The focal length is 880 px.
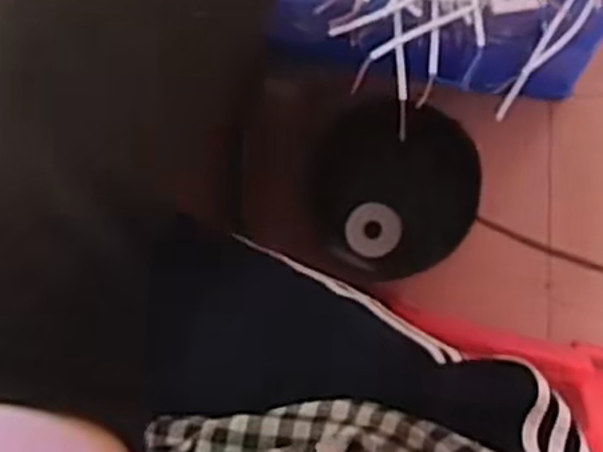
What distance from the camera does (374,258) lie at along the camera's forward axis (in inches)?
44.10

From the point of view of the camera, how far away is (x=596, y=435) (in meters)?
0.767

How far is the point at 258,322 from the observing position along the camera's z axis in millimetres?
655

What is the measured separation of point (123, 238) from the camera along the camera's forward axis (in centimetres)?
26.7

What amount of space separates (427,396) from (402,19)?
0.305 metres

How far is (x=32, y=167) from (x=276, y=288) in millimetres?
415

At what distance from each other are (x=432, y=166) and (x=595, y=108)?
27.5 centimetres

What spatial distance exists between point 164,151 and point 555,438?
37.6 centimetres

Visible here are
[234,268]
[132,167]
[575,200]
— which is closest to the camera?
[132,167]

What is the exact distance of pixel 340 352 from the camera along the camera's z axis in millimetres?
656

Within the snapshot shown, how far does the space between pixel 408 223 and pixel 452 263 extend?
10.9 cm

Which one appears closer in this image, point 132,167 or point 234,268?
point 132,167

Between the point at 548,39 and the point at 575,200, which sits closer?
the point at 548,39

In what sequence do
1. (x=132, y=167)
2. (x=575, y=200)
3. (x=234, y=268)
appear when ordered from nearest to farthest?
(x=132, y=167), (x=234, y=268), (x=575, y=200)

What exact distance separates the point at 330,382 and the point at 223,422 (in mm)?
167

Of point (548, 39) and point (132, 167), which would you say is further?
point (548, 39)

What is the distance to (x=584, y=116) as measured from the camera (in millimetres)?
1165

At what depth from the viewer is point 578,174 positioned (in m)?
1.167

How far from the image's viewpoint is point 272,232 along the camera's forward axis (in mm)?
1029

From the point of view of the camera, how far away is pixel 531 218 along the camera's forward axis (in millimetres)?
1166

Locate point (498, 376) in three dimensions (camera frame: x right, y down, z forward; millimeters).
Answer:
(125, 95, 553)

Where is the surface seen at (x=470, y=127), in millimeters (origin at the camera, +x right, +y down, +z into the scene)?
(230, -134, 1173)

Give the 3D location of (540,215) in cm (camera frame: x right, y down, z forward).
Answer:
(32.6, -1.4, 116.8)
